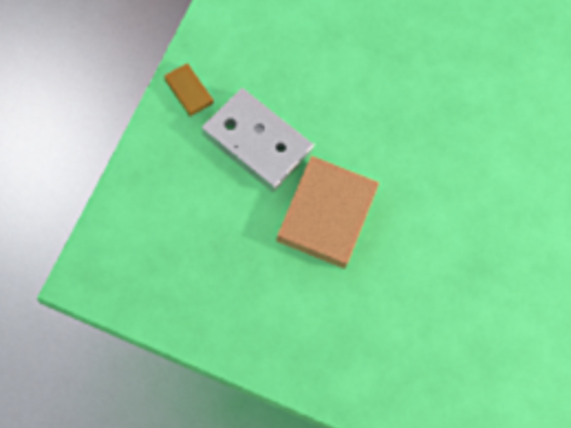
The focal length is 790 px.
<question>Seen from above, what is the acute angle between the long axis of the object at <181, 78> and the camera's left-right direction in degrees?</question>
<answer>56 deg.</answer>
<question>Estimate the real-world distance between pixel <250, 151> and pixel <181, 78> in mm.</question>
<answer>141 mm.</answer>
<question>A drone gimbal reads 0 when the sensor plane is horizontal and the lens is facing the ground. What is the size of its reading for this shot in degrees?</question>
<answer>23 deg.</answer>
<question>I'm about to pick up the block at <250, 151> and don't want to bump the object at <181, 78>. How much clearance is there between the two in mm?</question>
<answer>18 mm.</answer>
